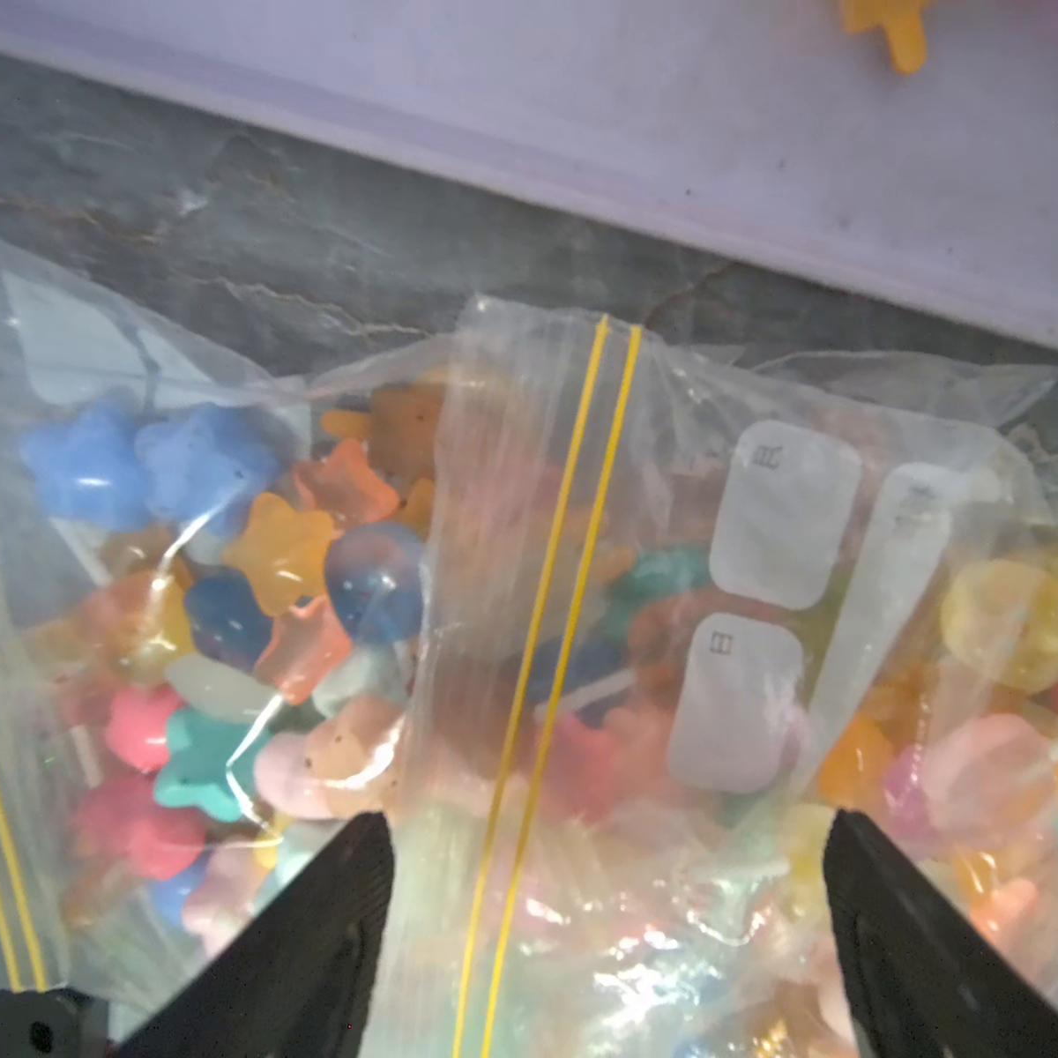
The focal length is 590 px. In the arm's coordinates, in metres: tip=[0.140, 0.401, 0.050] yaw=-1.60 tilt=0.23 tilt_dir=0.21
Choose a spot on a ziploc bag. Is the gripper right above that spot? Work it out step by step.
Ziploc bag: pixel (102, 534)
Spot straight below the gripper: (607, 807)
Error right in the image ~ -0.098 m
Error up in the image ~ 0.041 m
Image right, in the arm's axes = (cos(yaw), sin(yaw)) = (cos(-1.60), sin(-1.60)) = (-0.029, -1.000)
Image up, in the arm's axes = (-sin(yaw), cos(yaw)) = (1.000, -0.029)
Move = error right * image right + error up * image up = -0.098 * (-0.029, -1.000) + 0.041 * (1.000, -0.029) = (0.044, 0.097) m
Target = tip + move = (0.140, 0.401) + (0.044, 0.097) = (0.184, 0.498) m
Distance to move = sqrt(0.044**2 + 0.097**2) = 0.107 m
Lined up (within 0.02 m)? 0.107 >= 0.02, so no
